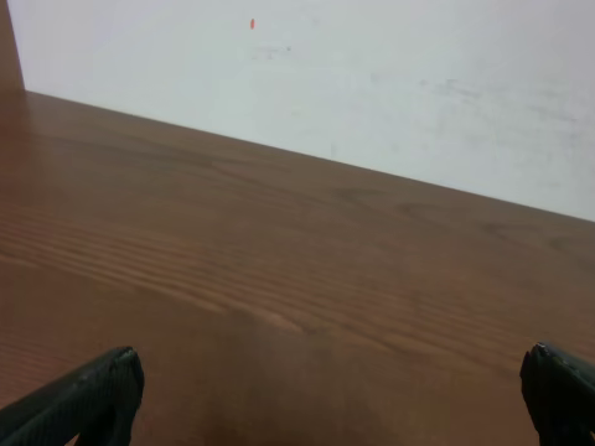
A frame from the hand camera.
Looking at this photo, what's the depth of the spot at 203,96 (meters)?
That's 0.594 m.
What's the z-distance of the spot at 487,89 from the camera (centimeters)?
51.2 cm or so.
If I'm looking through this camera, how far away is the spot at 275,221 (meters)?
It's about 0.448 m away.
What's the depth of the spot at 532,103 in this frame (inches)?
It's 20.0 in away.
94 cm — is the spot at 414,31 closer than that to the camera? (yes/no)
Yes
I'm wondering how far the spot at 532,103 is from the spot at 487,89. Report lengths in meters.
Roughly 0.063 m.
